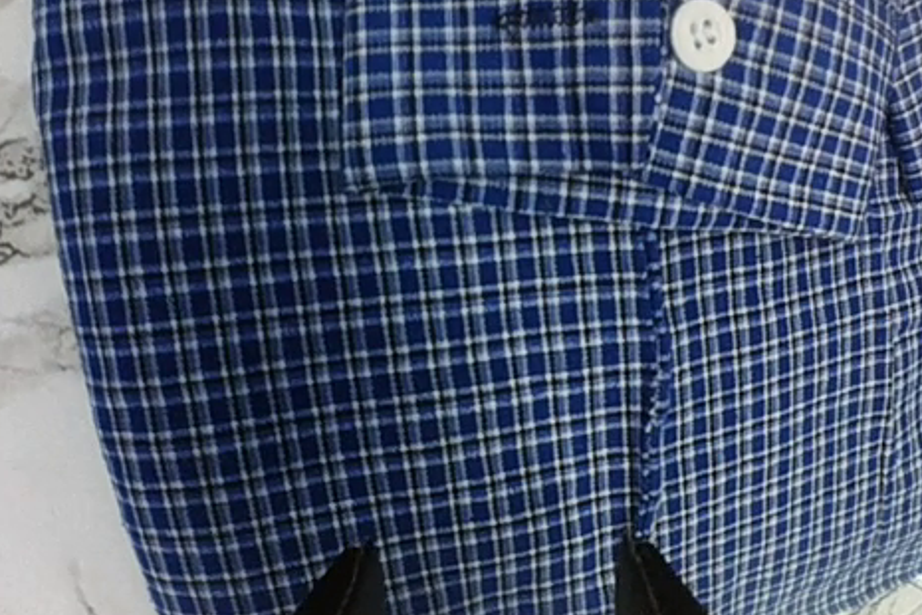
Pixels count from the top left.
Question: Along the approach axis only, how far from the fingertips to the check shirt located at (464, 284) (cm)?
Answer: The check shirt located at (464, 284) is 3.9 cm ahead.

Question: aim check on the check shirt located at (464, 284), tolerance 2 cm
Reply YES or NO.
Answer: NO

